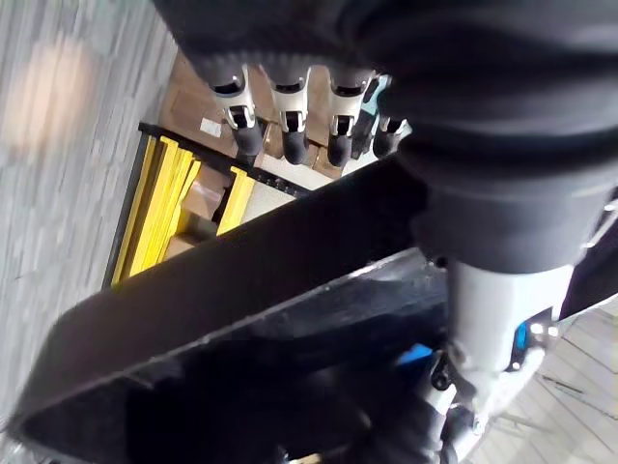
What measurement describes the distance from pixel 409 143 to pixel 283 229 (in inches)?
2.64

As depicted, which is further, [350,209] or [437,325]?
[437,325]

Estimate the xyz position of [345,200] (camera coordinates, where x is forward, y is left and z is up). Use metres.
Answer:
(0.124, -0.012, 0.020)

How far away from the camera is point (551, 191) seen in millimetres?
68

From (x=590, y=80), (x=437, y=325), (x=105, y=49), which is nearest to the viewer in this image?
(x=590, y=80)

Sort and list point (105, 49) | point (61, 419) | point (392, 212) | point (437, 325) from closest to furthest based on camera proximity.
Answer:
point (392, 212) < point (61, 419) < point (437, 325) < point (105, 49)

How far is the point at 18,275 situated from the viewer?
1.205 m

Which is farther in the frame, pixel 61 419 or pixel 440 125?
pixel 61 419

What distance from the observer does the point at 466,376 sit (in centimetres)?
16.2

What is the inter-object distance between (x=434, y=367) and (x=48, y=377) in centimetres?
30.0

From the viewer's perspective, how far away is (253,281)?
12.1 cm

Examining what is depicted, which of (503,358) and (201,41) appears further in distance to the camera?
(503,358)

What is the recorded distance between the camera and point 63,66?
0.987 metres

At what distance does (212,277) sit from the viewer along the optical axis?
0.434 feet

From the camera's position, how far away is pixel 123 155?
151.0cm

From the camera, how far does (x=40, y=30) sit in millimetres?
856

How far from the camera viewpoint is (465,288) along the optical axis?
0.328 feet

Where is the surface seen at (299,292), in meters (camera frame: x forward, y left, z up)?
(0.110, 0.006, -0.016)

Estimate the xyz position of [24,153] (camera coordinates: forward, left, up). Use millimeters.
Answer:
(996, 970, 320)

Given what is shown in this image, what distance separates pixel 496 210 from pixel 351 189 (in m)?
0.065

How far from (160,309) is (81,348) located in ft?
0.123

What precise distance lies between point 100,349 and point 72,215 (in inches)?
63.10
